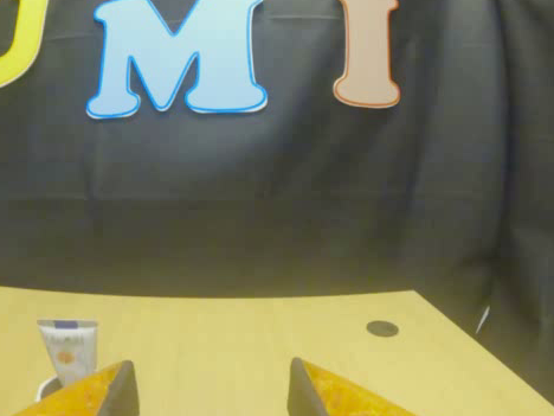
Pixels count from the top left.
Camera distance of the toothpaste tube at (66, 350), in millimetres?
Answer:
Around 247 millimeters.
Camera distance of the spot at (457, 25), in millimetres?
Answer:
Around 651 millimeters.
Camera distance of the spot at (247, 247), in millimetres?
Answer:
Around 702 millimeters.
Camera distance of the spot at (298, 151), in millimetres?
Answer:
Around 685 millimeters.
